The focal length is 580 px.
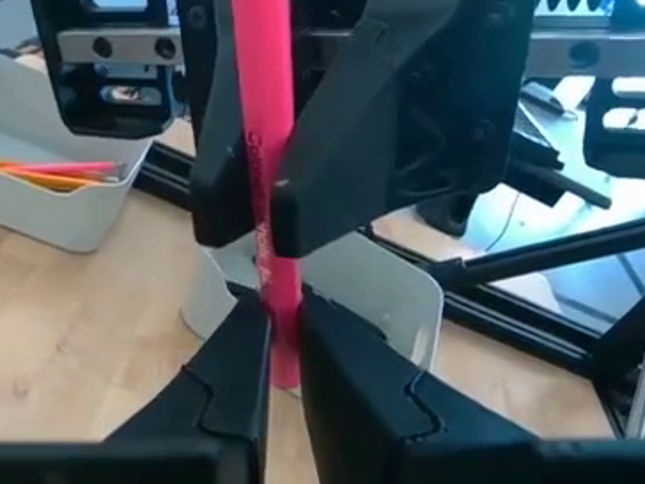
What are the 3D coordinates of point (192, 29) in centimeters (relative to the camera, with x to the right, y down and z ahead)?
(-3.2, -5.2, 13.5)

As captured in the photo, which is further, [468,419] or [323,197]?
[323,197]

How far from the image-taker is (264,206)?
8.9 cm

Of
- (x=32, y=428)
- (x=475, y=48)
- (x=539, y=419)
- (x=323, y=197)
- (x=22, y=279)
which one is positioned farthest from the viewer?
(x=539, y=419)

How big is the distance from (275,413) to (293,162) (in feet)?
1.245

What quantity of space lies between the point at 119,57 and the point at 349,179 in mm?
98

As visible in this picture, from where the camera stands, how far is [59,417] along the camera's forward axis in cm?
34.9

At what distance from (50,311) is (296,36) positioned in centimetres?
34.3

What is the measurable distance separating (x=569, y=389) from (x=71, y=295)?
20.02 inches

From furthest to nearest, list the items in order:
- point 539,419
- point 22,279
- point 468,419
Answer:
point 539,419
point 22,279
point 468,419

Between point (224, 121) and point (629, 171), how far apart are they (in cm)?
10.9

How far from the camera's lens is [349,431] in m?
0.076

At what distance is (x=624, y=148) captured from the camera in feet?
0.504

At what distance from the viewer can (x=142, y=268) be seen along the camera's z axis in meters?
0.484

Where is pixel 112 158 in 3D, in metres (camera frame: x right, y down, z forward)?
(-0.205, -0.081, 0.534)

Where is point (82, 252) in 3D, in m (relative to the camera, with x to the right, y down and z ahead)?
(-0.204, 0.009, 0.464)

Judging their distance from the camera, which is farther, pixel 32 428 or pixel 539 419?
pixel 539 419

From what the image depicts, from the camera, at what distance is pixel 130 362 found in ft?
1.332

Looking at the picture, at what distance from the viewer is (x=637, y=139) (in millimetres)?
153

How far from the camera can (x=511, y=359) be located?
0.636 meters

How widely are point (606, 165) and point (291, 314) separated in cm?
9.8

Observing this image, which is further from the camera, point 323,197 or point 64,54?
point 64,54

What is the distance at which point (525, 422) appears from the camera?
56.6 cm
